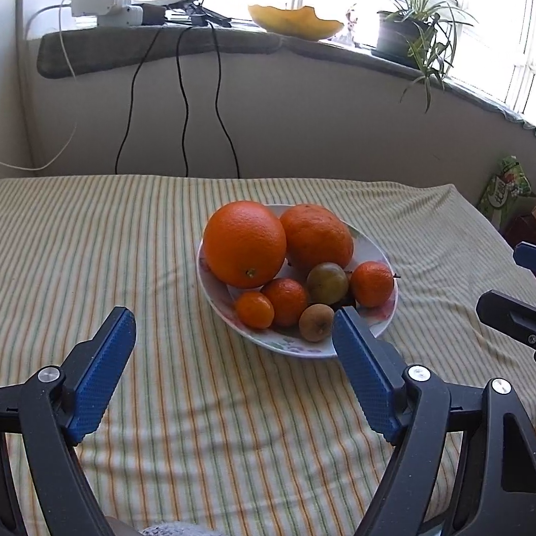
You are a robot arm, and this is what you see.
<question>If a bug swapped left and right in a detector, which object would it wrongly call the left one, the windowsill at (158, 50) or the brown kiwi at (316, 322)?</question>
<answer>the brown kiwi</answer>
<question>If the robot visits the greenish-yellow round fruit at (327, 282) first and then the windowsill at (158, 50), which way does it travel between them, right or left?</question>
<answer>left</answer>
